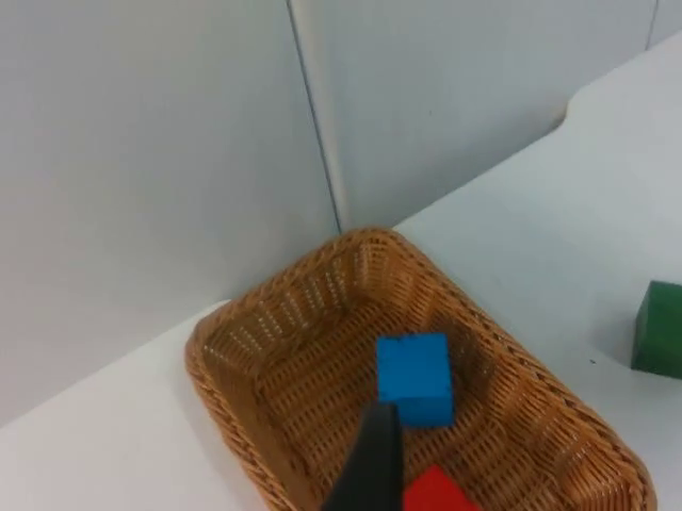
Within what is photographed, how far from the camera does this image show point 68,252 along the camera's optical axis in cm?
47.3

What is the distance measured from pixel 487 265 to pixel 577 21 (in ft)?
0.832

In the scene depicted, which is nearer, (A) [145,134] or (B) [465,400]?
(A) [145,134]

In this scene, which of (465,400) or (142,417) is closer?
(465,400)

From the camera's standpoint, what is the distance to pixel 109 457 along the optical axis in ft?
1.695

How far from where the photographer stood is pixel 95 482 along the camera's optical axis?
505 mm

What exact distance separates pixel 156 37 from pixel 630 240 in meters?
0.415

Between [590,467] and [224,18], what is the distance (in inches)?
14.52

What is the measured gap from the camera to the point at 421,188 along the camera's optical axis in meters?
0.656

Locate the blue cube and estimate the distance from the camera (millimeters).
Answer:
(415, 377), 448 millimeters

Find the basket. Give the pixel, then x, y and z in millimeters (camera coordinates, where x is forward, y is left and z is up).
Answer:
[268,352], at (529, 63, -69)

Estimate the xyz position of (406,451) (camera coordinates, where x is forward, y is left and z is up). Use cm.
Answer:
(47.0, -4.4, -13.2)

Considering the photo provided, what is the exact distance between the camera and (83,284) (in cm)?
50.0

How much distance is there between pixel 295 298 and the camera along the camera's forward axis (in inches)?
20.59

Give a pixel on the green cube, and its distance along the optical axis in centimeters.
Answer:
(661, 329), 45.8 centimeters

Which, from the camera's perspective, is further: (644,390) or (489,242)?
(489,242)

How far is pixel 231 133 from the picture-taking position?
19.09 inches

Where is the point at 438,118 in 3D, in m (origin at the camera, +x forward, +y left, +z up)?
(0.601, -0.085, 0.137)

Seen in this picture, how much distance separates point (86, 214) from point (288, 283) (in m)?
0.154

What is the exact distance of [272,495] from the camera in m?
0.410
